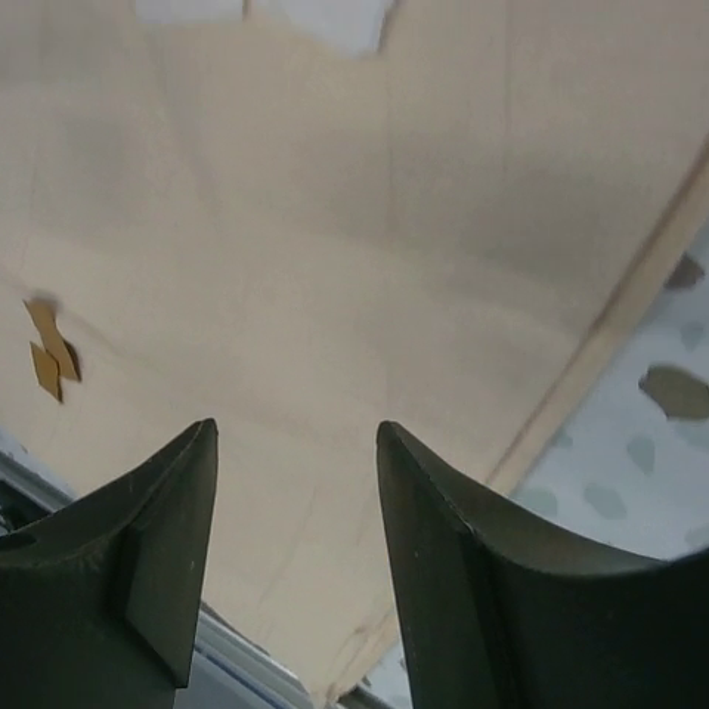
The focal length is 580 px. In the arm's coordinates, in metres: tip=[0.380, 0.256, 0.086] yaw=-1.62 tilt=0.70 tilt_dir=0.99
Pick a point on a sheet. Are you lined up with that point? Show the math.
Sheet: at (287, 240)
Going straight down, the gripper lands at: (424, 326)
Offset right in the picture ≈ -0.057 m
Offset up in the picture ≈ 0.020 m
Picture right, in the arm's axes = (cos(yaw), sin(yaw)) = (cos(-1.62), sin(-1.62)) = (-0.049, -0.999)
Picture up, in the arm's axes = (-sin(yaw), cos(yaw)) = (0.999, -0.049)
Move = offset right · picture right + offset up · picture up = -0.057 · (-0.049, -0.999) + 0.020 · (0.999, -0.049) = (0.023, 0.056) m
Target = tip + move = (0.380, 0.256) + (0.023, 0.056) = (0.403, 0.312) m
Distance to move = √(0.023² + 0.056²) = 0.061 m
Lined up (within 0.02 m)? 0.061 ≥ 0.02, so no
